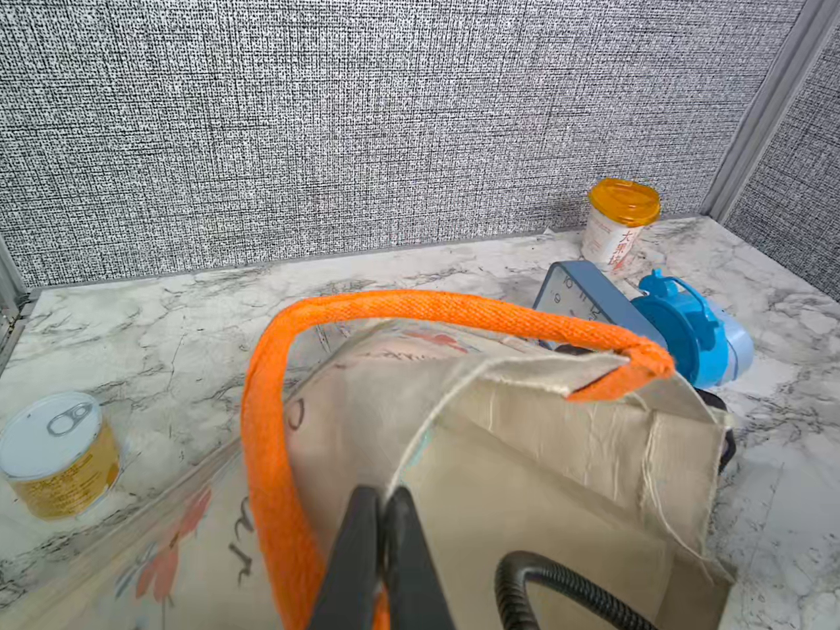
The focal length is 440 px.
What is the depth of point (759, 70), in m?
0.732
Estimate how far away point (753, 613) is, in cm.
33.7
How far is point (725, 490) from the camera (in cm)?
41.0
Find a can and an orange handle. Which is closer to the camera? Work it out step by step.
Can: at (57, 459), depth ≈ 33.6 cm
Orange handle: at (290, 553), depth ≈ 9.4 cm
Depths: 9.4 < 33.6
Closer: orange handle
